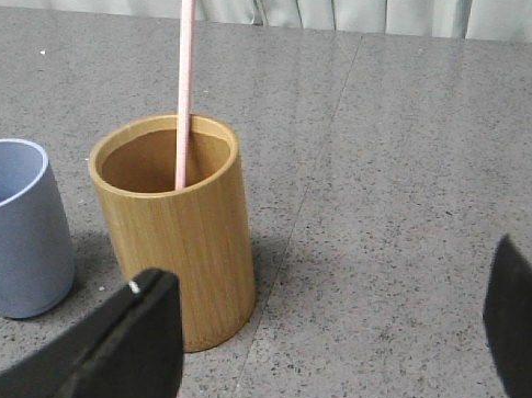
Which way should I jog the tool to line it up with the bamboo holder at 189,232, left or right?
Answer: Left.
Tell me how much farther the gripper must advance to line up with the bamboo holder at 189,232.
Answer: I'd say 0.160 meters.
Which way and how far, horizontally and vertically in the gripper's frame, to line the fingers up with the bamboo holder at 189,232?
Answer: It's 0.074 meters left and 0.071 meters down in the gripper's frame.
